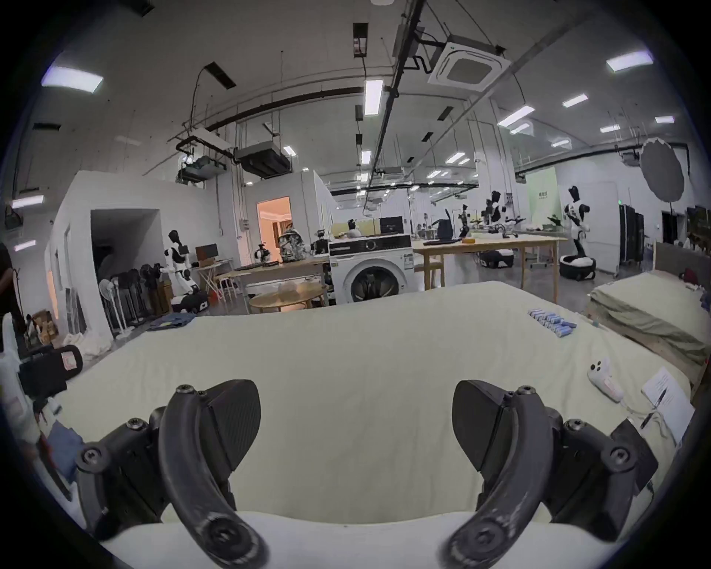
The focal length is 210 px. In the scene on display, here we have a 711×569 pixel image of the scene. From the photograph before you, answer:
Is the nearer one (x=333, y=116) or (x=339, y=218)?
(x=333, y=116)

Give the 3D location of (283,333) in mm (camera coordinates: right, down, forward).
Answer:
(-270, 187, 751)

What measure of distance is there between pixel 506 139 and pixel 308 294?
25.162 ft

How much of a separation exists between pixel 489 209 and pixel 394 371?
4683mm

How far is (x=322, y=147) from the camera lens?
25.690 ft

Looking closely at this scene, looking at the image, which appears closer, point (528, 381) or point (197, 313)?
point (528, 381)

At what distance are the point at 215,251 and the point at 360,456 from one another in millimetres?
6231

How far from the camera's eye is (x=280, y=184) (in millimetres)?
5898

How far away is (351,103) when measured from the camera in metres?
5.12

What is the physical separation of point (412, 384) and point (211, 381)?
0.53 m

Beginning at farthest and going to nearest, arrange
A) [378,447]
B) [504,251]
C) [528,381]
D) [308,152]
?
[308,152], [504,251], [528,381], [378,447]

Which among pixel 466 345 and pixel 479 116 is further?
pixel 479 116

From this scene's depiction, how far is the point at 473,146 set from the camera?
5701mm

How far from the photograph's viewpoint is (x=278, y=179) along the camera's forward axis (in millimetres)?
5857

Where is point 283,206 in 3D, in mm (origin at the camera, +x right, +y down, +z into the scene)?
(-2375, -2589, 6443)

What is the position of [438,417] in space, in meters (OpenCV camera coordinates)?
(0.150, 0.240, 0.311)

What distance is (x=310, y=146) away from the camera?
775.2cm

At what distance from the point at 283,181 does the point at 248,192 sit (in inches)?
48.23

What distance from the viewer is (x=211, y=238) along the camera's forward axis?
5.20m

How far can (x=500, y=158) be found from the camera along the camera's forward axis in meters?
4.79

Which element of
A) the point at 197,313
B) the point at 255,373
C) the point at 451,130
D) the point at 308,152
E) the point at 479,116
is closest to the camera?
the point at 255,373

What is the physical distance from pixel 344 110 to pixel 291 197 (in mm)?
3554

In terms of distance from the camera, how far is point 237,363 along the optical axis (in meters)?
0.56
